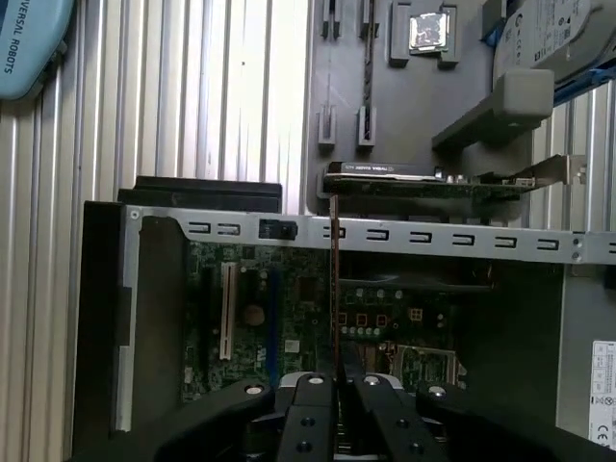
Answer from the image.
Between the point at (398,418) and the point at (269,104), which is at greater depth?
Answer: The point at (269,104)
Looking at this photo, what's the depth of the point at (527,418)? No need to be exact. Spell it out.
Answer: Nine centimetres
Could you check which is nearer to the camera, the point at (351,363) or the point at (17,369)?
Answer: The point at (351,363)
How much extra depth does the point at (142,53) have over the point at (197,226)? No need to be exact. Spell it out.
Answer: Seventeen centimetres
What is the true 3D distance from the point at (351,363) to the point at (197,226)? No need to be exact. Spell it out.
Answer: Eleven centimetres
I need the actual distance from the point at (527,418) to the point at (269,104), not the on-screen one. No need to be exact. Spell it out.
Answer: Thirty-three centimetres
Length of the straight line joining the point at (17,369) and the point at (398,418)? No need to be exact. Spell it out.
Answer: Forty-two centimetres
